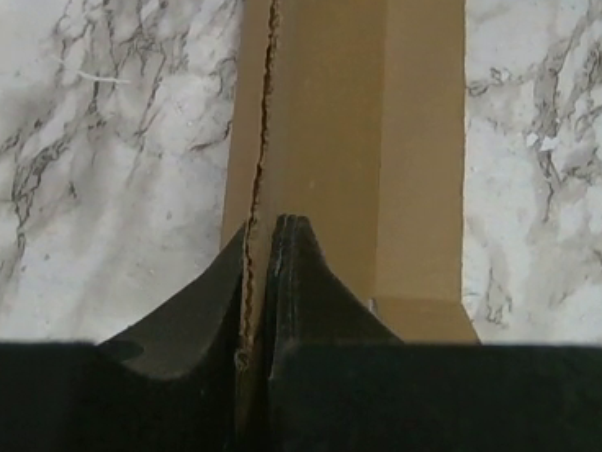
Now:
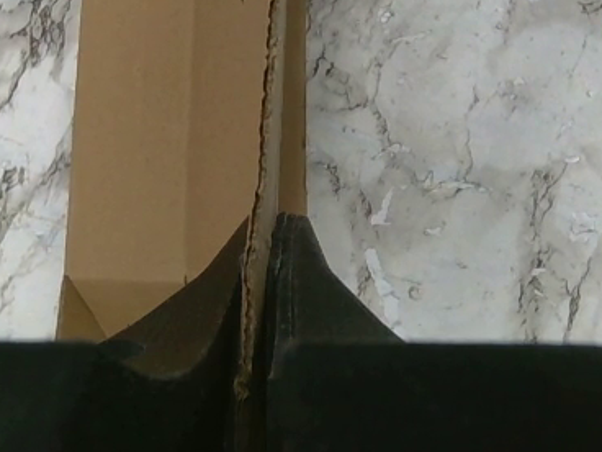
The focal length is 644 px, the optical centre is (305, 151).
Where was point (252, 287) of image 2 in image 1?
on the gripper
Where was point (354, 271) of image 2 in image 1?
hidden
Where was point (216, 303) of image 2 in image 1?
on the gripper
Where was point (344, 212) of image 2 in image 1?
hidden
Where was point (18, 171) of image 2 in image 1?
out of view
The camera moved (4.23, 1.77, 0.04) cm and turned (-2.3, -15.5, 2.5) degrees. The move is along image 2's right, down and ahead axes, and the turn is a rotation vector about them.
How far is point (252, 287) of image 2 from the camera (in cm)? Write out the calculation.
Same point in image 1: it moves with the camera, so can't triangulate
Depth by eye ~ 9.9 cm
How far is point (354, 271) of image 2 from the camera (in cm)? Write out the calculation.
Same point in image 1: hidden, so can't triangulate
Depth by eye ~ 30.3 cm
